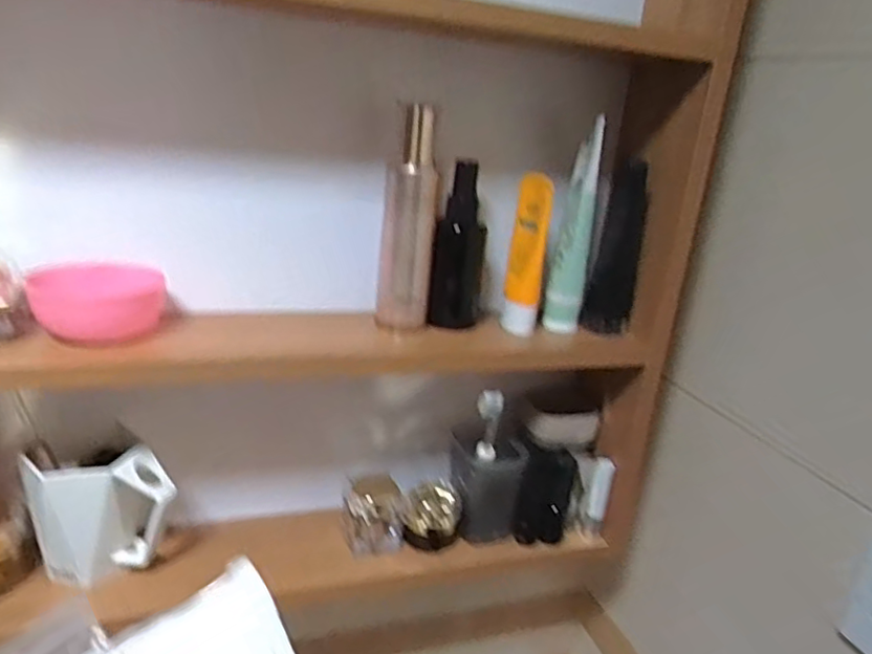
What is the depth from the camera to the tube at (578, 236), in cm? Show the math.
Edges: (599, 114), (562, 334)
True size across the view ~ 18.4 cm
Size in pixels = sqrt((599 - 562)**2 + (334 - 114)**2) = 223 px
Focal length ~ 670 px
Distance = focal length * true size / size in pixels = 670 * 18.4 / 223 = 55.3 cm
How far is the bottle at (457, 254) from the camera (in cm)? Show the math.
Edges: (467, 159), (452, 329)
True size across the view ~ 13.6 cm
Size in pixels = sqrt((467 - 452)**2 + (329 - 159)**2) = 171 px
Distance = focal length * true size / size in pixels = 670 * 13.6 / 171 = 53.3 cm
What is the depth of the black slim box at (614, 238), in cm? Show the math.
Edges: (638, 158), (601, 333)
True size across the view ~ 15.1 cm
Size in pixels = sqrt((638 - 601)**2 + (333 - 158)**2) = 179 px
Distance = focal length * true size / size in pixels = 670 * 15.1 / 179 = 56.5 cm
